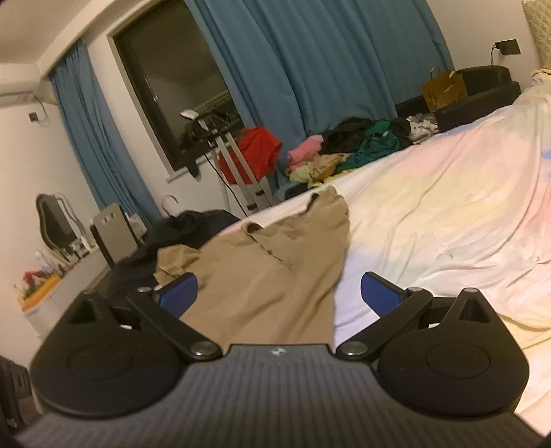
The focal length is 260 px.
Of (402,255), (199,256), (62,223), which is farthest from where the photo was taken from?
(62,223)

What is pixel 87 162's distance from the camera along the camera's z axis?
1.674 metres

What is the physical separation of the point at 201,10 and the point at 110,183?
1499 mm

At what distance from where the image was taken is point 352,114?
5.160 feet

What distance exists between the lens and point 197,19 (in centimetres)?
131.9

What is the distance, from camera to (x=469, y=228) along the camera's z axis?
0.345 metres

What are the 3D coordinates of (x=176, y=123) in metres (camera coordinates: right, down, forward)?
(-0.821, -0.718, 1.830)

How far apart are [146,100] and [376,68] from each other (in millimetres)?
1760

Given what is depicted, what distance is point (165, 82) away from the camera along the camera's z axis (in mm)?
1700

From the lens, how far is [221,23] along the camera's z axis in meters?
1.327

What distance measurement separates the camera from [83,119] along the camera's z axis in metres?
1.554

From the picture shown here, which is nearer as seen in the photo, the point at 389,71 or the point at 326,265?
the point at 326,265

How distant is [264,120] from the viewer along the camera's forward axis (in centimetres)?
156.0

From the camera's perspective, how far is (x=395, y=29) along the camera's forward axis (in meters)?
1.326

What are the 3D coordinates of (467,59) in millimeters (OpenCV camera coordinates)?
(1319, -1093, 1187)

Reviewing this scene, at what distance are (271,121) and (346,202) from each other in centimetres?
114.2

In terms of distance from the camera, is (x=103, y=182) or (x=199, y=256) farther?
(x=103, y=182)

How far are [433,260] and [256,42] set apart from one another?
1630mm

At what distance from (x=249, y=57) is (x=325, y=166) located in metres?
0.886

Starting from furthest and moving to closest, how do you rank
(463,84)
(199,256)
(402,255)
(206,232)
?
1. (463,84)
2. (206,232)
3. (199,256)
4. (402,255)

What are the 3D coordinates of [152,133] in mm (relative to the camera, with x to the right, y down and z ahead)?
(-1005, -628, 1761)

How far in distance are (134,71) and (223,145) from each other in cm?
133.7

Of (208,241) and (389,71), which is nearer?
(208,241)
